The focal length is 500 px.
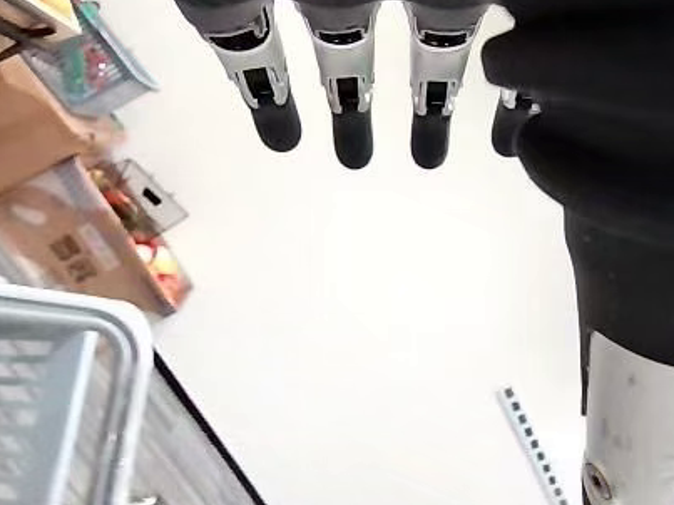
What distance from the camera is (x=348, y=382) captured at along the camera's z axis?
1.538 meters

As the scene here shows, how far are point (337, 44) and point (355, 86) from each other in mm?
21

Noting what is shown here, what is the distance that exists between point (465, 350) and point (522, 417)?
33.8cm

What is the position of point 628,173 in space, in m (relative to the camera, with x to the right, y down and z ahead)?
(0.036, -0.010, 0.060)

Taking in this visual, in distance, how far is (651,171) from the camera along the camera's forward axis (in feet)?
0.192

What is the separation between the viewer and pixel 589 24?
5.4 cm

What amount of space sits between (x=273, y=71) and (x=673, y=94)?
0.117 metres

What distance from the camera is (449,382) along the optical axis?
1565mm

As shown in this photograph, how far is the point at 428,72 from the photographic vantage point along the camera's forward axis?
156 millimetres

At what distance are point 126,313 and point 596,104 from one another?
0.257m

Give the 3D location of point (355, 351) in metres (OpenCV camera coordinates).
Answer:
(0.059, 0.301, 1.519)

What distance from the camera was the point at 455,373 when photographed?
1.561 m

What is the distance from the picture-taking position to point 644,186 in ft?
0.194

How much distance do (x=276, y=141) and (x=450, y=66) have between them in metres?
0.063

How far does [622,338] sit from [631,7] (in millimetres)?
53

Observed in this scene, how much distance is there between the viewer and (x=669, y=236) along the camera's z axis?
5.9 cm

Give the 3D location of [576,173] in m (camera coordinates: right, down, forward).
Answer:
(0.032, -0.011, 0.065)

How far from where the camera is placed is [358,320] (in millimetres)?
1497
